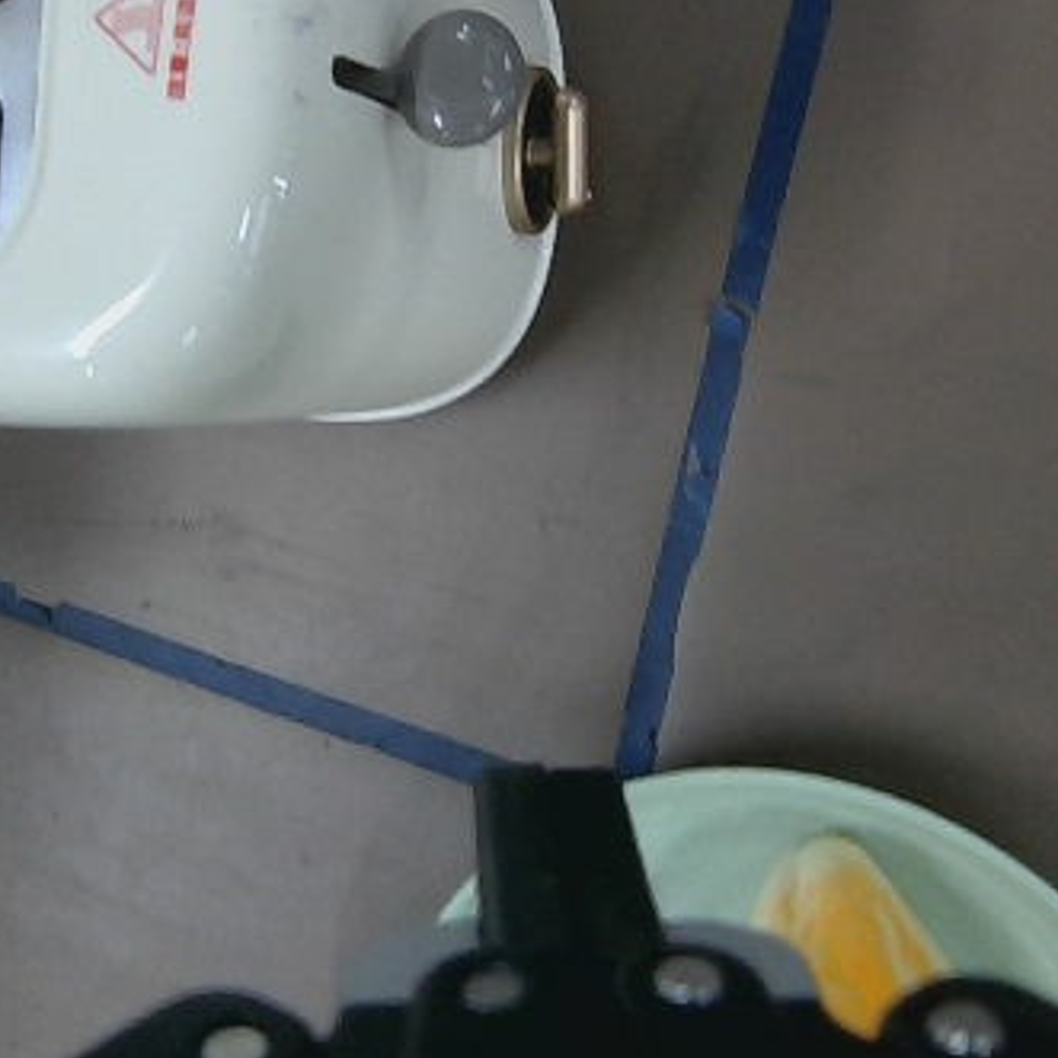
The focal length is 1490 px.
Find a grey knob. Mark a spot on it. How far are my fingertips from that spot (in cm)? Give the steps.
Where the fingertips would meet: pixel (547, 861), depth: about 16.0 cm
Grey knob: pixel (455, 84), depth: about 26.0 cm
Ahead = object depth - fingertip depth = 26.0 - 16.0 = 10.0 cm
Right of the fingertips: about -0.9 cm
Down from the fingertips: about -10.0 cm
Total distance = sqrt(ahead^2 + right^2 + down^2) = sqrt(10.0^2 + (-0.9)^2 + (-10.0)^2) = 14.2 cm
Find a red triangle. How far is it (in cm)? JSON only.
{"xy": [129, 20], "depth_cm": 24.8}
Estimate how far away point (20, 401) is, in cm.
26.3
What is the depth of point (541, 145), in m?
0.346
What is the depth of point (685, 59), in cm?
38.1
